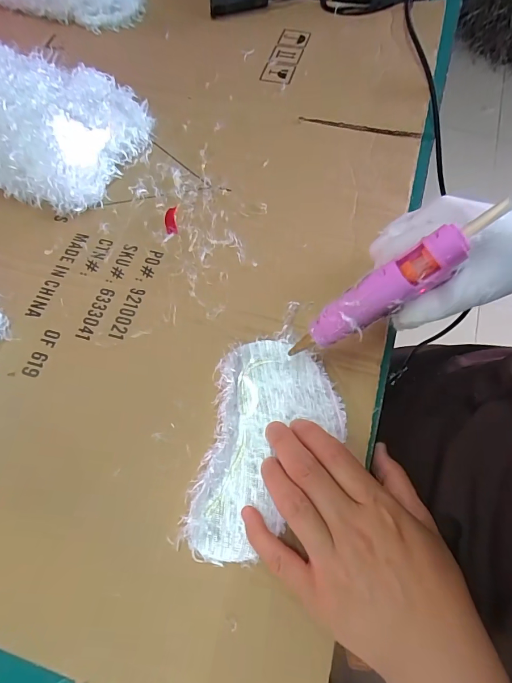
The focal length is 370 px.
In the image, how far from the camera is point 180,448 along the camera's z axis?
0.823ft

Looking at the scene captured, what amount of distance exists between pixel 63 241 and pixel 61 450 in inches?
7.27

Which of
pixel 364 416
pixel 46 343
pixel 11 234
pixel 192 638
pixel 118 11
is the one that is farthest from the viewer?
pixel 118 11

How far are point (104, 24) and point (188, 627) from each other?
63.0cm

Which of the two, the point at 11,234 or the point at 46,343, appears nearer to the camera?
the point at 46,343

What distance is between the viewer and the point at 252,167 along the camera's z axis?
36.6 cm

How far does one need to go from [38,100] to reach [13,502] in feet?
1.032

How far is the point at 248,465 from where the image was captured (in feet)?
0.805

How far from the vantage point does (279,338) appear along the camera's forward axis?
0.274 m

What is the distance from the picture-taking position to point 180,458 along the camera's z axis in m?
0.248

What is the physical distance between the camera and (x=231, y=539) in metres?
0.225

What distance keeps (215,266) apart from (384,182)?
0.183m

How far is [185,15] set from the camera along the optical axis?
477mm

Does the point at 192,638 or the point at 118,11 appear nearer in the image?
the point at 192,638

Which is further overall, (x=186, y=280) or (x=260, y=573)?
(x=186, y=280)

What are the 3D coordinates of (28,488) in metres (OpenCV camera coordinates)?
(-0.149, 0.096, 0.243)

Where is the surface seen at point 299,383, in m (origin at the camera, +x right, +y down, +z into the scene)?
(0.032, 0.031, 0.268)

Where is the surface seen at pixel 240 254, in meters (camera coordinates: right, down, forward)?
(-0.013, -0.075, 0.318)

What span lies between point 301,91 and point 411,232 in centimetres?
26.6

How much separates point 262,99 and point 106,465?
0.401m

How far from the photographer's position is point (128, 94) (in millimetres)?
359

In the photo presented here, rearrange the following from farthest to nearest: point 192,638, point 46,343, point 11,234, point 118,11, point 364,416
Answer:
point 118,11
point 11,234
point 46,343
point 364,416
point 192,638

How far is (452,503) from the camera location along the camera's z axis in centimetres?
24.3
